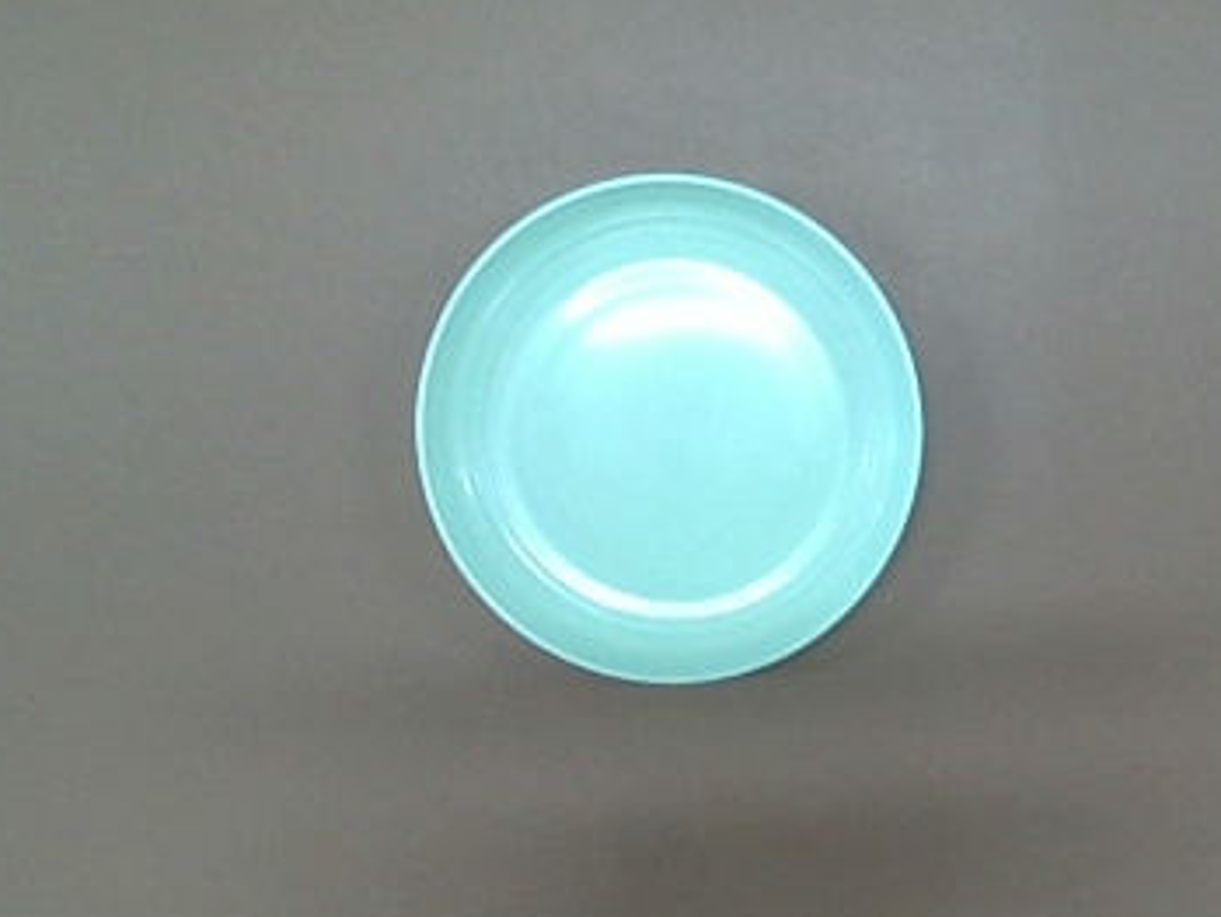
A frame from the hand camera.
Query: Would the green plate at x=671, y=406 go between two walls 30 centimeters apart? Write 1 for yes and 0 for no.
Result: 1
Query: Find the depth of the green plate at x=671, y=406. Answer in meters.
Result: 0.543 meters.
